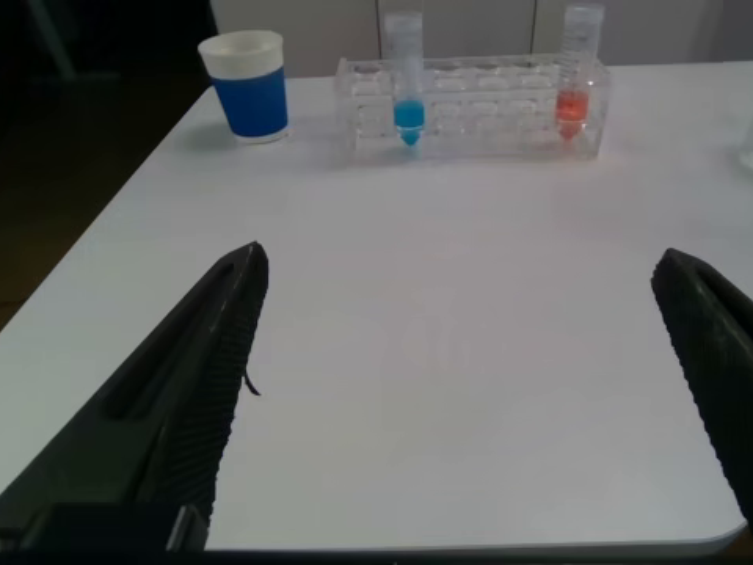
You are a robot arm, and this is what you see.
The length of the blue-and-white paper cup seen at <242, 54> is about 10.6cm.
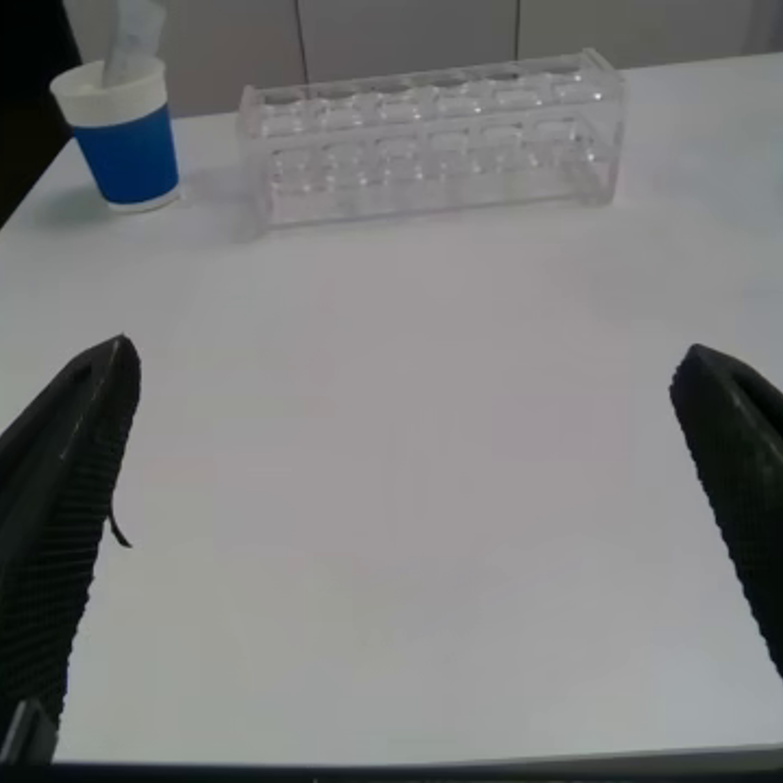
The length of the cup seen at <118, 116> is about 8.7cm.
